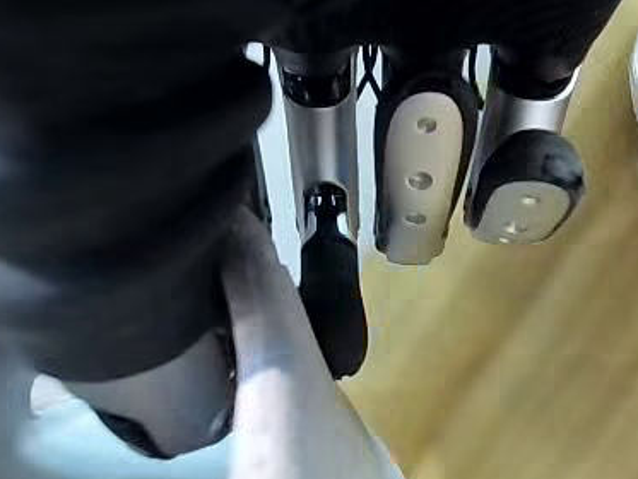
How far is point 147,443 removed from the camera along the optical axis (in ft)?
0.297

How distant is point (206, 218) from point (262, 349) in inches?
0.88

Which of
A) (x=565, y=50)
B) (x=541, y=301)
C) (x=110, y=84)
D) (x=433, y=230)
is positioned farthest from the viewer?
(x=541, y=301)

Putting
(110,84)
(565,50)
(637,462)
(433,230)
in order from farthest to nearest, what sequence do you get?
(637,462), (433,230), (565,50), (110,84)

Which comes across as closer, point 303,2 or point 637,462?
point 303,2

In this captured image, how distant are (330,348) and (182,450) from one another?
0.107 ft

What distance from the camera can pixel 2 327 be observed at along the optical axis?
0.065 meters

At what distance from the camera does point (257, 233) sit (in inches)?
3.56

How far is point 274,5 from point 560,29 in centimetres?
4.4

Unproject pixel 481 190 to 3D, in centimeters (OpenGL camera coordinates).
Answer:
(3.4, 1.0, -10.5)

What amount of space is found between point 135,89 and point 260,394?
4.4 centimetres

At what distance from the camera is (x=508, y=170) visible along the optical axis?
9.7cm

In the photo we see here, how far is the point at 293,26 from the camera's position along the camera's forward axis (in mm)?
68

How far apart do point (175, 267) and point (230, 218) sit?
0.010m

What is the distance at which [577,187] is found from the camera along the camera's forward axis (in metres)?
0.096

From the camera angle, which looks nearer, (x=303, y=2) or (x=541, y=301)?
(x=303, y=2)

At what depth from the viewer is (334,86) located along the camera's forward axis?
95 mm

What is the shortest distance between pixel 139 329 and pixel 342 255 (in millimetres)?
56

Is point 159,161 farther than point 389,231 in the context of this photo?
No

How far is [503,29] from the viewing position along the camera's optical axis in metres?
0.069

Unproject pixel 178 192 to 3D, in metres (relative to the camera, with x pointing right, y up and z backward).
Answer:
(-0.016, 0.005, -0.060)

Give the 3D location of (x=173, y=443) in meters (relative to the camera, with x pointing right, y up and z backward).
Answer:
(-0.024, -0.035, -0.091)

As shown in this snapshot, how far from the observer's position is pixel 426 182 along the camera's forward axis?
0.107 m
